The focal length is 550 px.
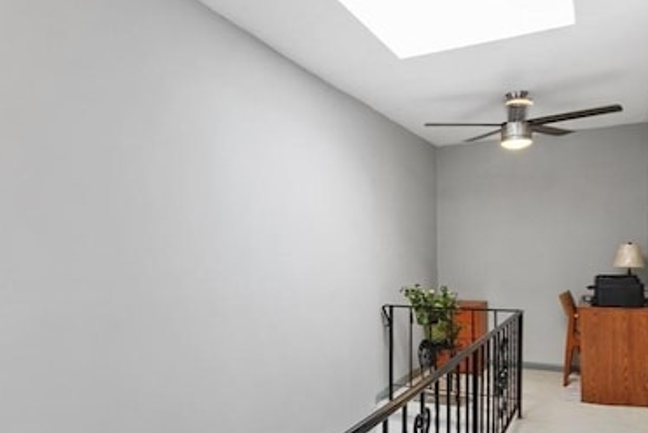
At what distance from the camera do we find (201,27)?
112 inches

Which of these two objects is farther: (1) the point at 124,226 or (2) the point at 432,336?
(2) the point at 432,336

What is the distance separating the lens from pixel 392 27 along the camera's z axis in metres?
3.44

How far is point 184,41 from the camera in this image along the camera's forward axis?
272 cm

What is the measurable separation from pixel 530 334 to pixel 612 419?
6.52ft

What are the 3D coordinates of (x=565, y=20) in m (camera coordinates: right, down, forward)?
(1.32, -1.07, 3.27)

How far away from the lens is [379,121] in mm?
5168

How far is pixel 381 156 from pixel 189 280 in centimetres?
292

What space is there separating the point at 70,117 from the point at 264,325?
1.64 meters

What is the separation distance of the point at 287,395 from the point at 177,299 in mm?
1202

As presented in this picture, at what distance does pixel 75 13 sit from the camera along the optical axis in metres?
2.13

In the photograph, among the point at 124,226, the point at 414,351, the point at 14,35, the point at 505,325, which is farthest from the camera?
the point at 414,351

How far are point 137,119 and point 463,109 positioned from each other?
3334 millimetres

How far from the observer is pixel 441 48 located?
11.9 feet

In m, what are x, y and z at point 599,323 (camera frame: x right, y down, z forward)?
(2.35, 0.93, 4.80)

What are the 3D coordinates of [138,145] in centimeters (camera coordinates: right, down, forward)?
(-81, -30, 238)

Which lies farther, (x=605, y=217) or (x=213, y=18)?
(x=605, y=217)

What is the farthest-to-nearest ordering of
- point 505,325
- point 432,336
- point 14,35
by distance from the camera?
point 432,336 > point 505,325 > point 14,35

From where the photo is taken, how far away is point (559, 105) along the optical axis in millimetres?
4906

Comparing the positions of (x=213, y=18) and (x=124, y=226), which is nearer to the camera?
(x=124, y=226)

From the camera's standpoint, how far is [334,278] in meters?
4.12

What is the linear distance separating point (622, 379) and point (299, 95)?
3.52 meters

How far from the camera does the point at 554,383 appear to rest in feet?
17.8
